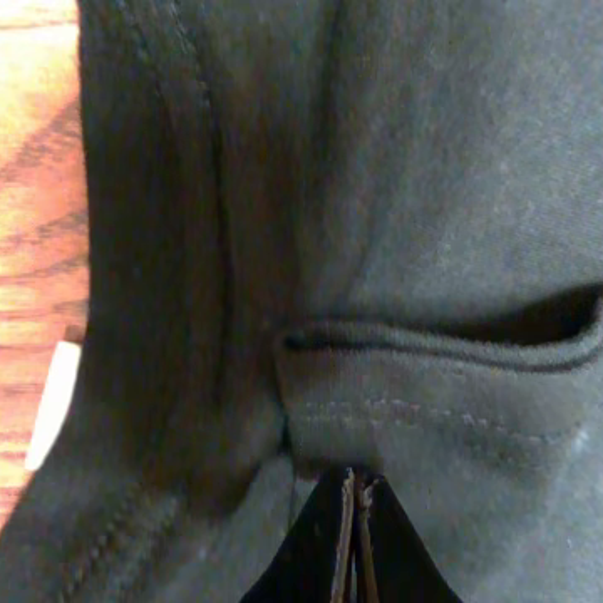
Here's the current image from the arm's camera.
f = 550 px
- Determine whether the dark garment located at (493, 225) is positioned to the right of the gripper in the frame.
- yes
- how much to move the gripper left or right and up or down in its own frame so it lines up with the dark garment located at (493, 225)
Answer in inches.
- right 1.0 in and up 1.7 in
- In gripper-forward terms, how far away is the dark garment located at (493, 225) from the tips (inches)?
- ~0.9 in
